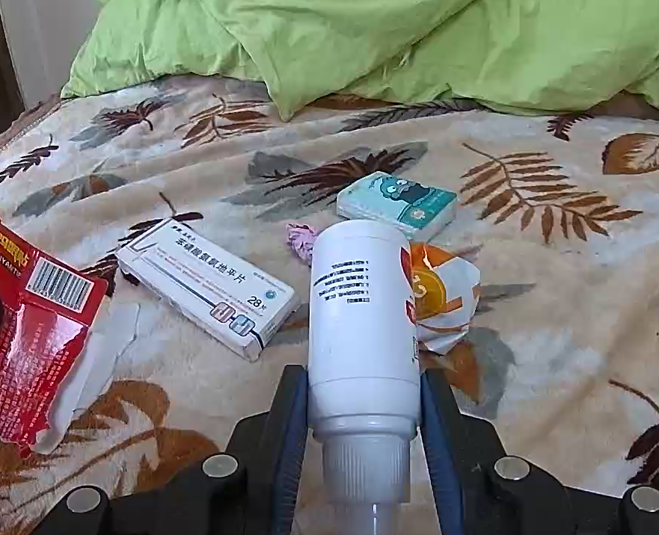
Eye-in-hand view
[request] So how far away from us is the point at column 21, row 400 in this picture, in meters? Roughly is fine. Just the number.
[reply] 0.15
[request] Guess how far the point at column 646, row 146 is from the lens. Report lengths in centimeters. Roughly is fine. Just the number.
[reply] 41
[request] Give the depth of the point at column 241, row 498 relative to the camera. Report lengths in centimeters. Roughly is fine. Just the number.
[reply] 7
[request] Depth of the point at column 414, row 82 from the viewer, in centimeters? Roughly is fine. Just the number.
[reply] 53
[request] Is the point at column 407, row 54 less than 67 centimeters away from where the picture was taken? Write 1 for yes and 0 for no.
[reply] 1
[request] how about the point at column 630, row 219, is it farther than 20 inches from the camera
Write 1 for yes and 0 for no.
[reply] 0
